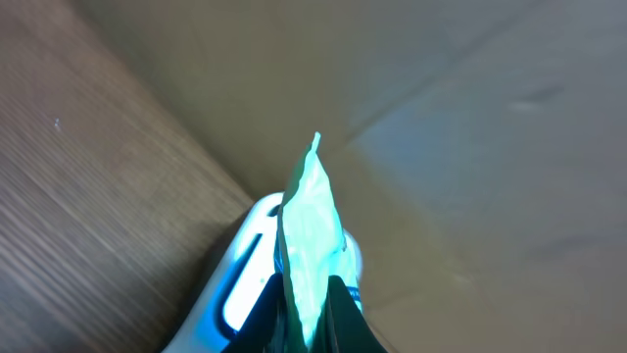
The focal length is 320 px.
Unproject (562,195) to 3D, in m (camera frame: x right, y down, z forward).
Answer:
(0.156, 0.013, 0.194)

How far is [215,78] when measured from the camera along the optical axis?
0.28m

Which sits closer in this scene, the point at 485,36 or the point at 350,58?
the point at 485,36

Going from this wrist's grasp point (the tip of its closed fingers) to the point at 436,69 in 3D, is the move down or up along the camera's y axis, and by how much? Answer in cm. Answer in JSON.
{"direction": "up", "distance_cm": 9.9}

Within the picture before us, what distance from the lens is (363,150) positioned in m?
0.24

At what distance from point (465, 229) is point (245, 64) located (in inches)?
8.38

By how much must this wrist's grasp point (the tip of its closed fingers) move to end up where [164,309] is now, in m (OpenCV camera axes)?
(-0.096, 0.053, 0.112)

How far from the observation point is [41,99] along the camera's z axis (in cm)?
22.2

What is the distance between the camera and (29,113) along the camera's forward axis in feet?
0.70

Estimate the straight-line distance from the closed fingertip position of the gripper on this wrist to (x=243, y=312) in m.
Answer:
0.09

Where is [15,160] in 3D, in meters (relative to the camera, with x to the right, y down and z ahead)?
(-0.184, -0.009, 0.196)

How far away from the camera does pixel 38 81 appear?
22.7cm

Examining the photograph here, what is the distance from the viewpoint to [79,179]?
8.39 inches

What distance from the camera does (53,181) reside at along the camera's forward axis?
20.3 centimetres

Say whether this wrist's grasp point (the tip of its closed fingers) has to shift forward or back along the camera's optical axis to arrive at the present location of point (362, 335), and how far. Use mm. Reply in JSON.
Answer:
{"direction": "back", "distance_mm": 35}

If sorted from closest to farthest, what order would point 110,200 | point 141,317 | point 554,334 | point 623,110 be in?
point 623,110, point 141,317, point 110,200, point 554,334

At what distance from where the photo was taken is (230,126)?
293 millimetres

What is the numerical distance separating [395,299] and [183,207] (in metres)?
0.21

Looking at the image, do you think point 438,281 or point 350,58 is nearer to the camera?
point 350,58

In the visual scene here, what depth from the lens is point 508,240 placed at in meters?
0.22

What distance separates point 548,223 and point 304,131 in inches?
7.18

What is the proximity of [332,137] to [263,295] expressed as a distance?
185 millimetres

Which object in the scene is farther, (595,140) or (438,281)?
(438,281)

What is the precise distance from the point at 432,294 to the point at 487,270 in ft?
0.19

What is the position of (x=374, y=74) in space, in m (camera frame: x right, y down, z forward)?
(0.043, -0.067, 0.212)

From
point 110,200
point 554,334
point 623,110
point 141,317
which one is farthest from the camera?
point 554,334

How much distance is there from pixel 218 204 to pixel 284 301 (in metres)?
0.21
